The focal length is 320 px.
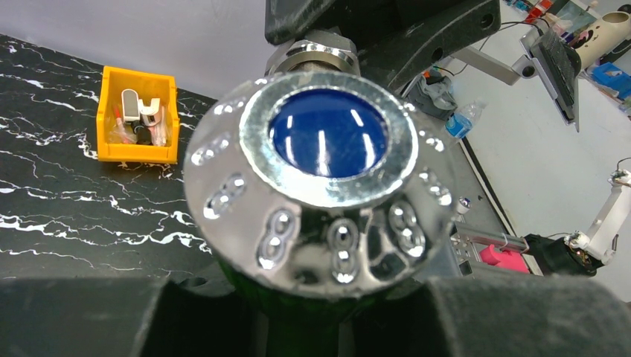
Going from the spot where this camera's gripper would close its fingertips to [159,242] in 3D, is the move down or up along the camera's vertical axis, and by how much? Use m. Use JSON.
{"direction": "down", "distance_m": 0.076}

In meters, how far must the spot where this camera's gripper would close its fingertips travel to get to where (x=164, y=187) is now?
0.482

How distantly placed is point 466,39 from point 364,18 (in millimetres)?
59

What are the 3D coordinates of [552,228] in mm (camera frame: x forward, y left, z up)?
(2002, -1531, -297)

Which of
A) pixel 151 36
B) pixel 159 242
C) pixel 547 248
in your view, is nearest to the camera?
pixel 159 242

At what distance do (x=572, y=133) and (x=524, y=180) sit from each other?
1.356 feet

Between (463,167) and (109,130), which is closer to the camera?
(109,130)

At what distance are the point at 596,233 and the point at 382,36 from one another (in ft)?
2.969

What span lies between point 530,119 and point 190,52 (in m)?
2.450

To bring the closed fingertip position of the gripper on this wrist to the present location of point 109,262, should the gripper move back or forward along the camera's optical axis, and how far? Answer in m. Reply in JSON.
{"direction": "forward", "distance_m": 0.301}

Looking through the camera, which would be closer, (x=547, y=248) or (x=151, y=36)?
(x=151, y=36)

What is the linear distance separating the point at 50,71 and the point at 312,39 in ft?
2.364

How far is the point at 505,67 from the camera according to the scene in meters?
0.726

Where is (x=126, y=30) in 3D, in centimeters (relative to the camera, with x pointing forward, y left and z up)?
(66.6, 38.5, 31.6)

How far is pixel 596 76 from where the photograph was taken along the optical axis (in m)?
2.026

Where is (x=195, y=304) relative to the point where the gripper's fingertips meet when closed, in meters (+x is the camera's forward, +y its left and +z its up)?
(-0.117, 0.009, 0.005)

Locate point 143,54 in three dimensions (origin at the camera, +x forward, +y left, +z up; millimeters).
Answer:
(707, 369, 282)

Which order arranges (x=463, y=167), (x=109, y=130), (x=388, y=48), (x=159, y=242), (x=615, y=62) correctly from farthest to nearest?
(x=463, y=167) > (x=615, y=62) > (x=109, y=130) > (x=159, y=242) > (x=388, y=48)

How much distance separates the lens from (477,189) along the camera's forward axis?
2506 millimetres

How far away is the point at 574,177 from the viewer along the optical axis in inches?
76.34

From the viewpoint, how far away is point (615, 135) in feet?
5.886

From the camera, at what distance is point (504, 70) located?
72.8cm

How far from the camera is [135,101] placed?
0.601 metres

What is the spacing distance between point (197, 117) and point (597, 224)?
1.001 meters

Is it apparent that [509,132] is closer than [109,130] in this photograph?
No

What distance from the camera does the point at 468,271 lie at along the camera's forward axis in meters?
0.728

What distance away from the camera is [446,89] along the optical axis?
10.034 ft
